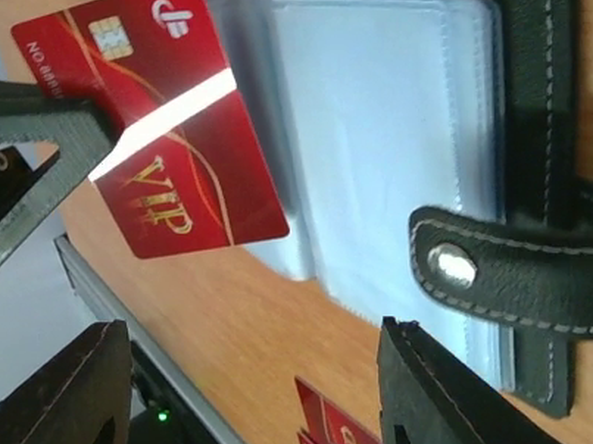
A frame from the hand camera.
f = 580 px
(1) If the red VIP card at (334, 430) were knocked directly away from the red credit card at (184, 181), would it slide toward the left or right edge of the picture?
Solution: Right.
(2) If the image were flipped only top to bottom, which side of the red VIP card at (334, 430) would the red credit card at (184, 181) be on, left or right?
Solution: Left.
